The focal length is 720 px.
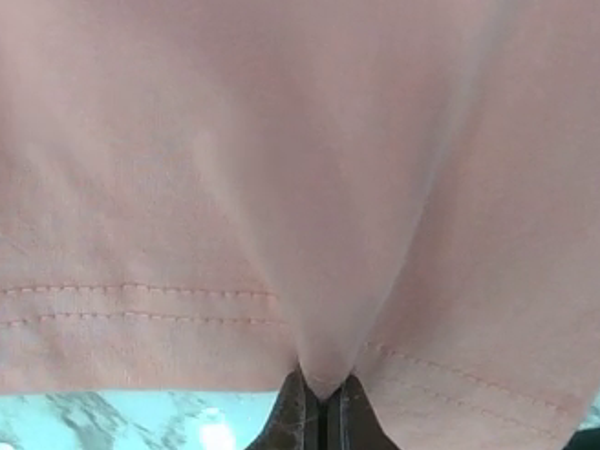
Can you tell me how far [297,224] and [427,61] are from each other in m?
0.037

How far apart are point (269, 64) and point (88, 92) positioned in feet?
0.106

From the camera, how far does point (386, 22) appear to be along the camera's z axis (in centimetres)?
12.0

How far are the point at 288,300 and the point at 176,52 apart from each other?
0.050 metres

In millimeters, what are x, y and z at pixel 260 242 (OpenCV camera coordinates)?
(-7, 3, 135)

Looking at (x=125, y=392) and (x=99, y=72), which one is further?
(x=125, y=392)

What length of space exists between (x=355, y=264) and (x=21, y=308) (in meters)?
0.067

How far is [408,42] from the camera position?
4.78 inches

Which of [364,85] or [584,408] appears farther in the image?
[584,408]

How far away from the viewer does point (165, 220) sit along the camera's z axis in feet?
0.446

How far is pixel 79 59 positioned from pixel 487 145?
0.237 ft

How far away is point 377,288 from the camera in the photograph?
0.138m

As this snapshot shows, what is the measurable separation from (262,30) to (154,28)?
18 millimetres

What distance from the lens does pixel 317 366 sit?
14.2cm

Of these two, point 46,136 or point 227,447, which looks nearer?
point 46,136

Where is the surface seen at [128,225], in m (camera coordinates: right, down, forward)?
(-0.032, 0.000, 0.137)

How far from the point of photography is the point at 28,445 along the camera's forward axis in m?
0.161

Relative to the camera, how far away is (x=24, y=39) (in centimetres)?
12.6

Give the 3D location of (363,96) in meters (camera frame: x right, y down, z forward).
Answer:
(0.011, -0.022, 0.125)

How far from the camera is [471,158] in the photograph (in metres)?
0.128

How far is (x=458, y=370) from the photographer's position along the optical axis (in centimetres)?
14.3
